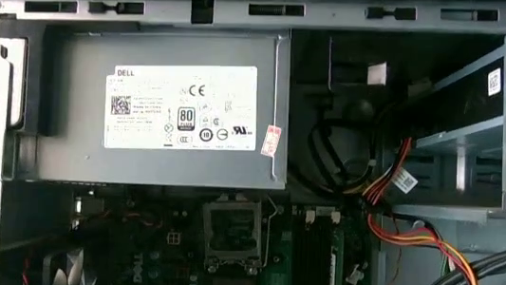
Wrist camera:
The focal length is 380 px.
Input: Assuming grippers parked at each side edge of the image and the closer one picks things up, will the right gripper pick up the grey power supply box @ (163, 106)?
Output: No.
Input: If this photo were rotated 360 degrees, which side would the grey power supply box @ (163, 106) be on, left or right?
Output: Left.
